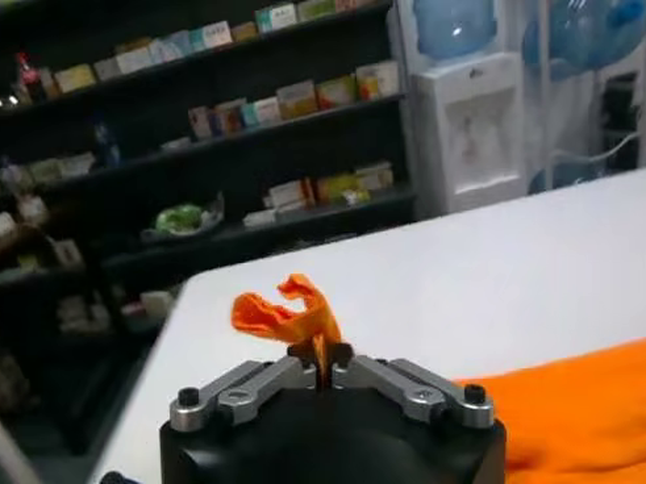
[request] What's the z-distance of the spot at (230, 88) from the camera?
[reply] 1.780m
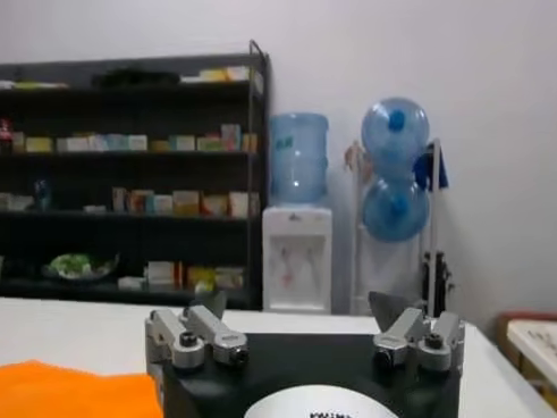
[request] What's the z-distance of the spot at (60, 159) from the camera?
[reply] 2.134m
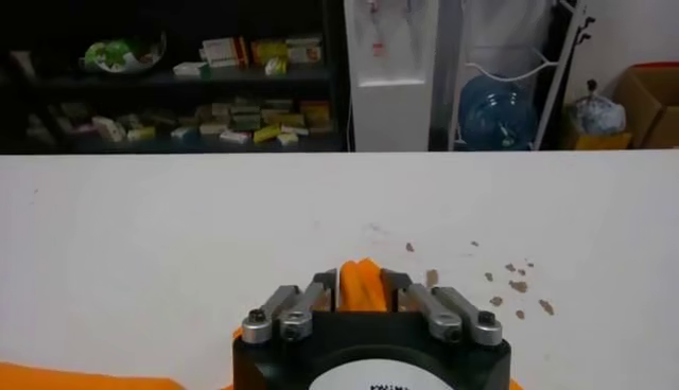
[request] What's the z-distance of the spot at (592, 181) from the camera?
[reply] 0.296m
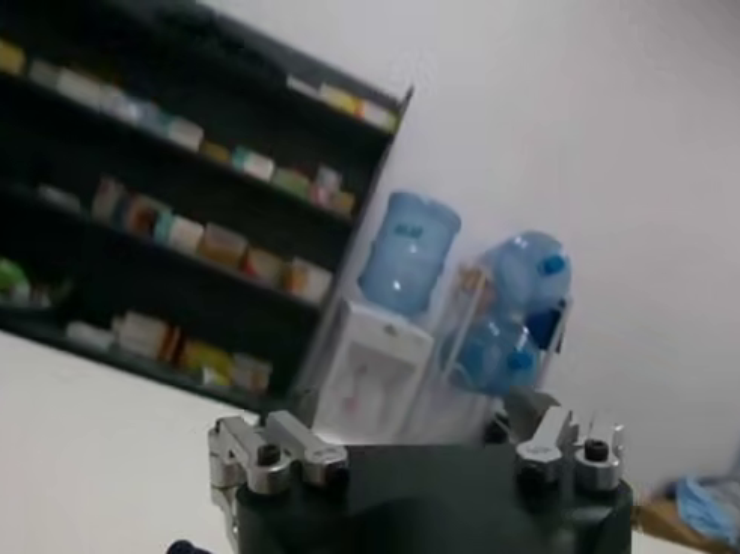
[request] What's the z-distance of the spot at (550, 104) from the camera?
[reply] 1.979m
